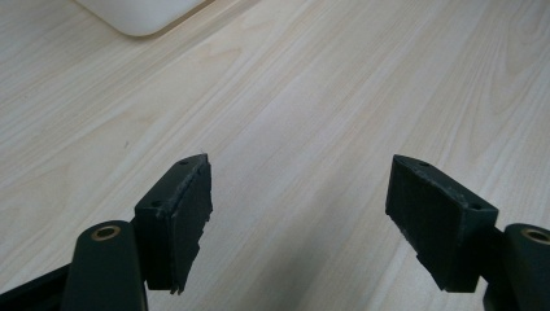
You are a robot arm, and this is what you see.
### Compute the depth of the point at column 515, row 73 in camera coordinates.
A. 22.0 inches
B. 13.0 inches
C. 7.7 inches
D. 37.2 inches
C

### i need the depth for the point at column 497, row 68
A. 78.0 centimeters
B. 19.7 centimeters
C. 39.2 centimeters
B

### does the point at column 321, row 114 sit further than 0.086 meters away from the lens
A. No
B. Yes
B

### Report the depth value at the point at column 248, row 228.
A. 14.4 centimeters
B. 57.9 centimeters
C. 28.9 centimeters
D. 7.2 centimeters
A

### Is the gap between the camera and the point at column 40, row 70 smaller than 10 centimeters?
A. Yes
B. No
B

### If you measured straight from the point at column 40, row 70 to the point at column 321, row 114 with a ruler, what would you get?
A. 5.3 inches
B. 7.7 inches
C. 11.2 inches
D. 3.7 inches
B

